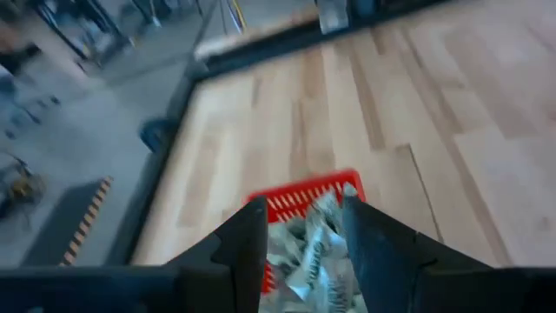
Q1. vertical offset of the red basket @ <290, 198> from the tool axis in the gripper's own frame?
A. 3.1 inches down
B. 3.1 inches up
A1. A.

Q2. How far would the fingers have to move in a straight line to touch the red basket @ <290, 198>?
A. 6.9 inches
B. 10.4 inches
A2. A.

